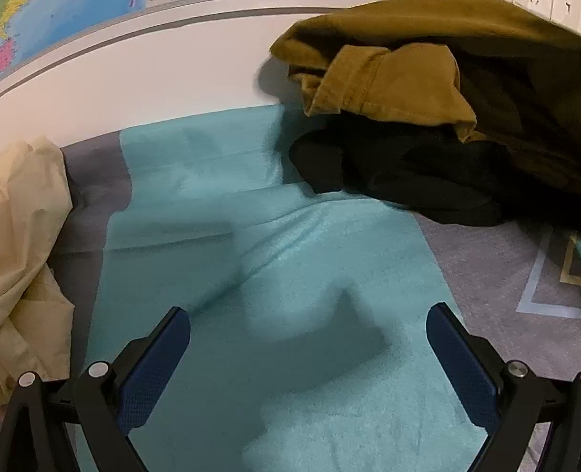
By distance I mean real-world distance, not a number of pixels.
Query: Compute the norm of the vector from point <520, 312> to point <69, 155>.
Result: roughly 43.4 cm
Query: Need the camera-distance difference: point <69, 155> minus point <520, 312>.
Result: roughly 7.5 cm
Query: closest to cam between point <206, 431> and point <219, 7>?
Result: point <206, 431>
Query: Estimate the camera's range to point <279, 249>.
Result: roughly 21.1 cm
